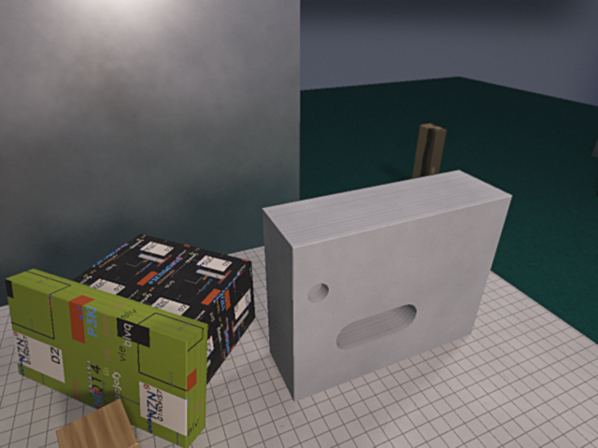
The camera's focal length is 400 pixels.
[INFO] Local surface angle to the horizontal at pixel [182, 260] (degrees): 0
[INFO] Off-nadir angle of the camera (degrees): 60
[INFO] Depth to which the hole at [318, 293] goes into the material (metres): 0.008
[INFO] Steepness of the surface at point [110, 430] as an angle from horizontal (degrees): 0
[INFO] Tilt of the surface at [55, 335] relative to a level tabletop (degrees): 77
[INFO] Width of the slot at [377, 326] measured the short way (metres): 0.023
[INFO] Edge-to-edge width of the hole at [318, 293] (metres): 0.013
